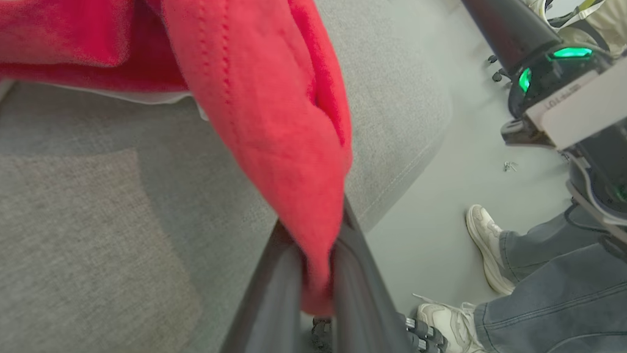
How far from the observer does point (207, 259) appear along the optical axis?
14.0cm

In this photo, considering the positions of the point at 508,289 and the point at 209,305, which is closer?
the point at 209,305

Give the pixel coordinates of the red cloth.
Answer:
(265, 93)

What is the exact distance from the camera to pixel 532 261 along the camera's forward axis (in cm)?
75.1

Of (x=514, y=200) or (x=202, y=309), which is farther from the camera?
(x=514, y=200)

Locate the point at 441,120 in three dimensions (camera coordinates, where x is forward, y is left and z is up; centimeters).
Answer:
(39.2, -16.9, 7.3)

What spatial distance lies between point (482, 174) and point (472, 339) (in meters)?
0.852

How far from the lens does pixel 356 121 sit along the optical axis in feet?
0.841

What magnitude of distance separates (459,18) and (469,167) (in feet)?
6.623

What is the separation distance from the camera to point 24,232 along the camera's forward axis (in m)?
0.098

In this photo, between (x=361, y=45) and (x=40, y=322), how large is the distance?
323 mm

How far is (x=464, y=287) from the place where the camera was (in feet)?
2.753

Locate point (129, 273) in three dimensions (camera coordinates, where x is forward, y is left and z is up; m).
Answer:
(0.117, 0.073, -0.039)

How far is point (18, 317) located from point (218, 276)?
72 mm

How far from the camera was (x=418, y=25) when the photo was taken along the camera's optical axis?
1837 millimetres

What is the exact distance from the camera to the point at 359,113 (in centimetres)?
26.6

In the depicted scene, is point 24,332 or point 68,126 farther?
point 68,126

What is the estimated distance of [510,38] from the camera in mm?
146
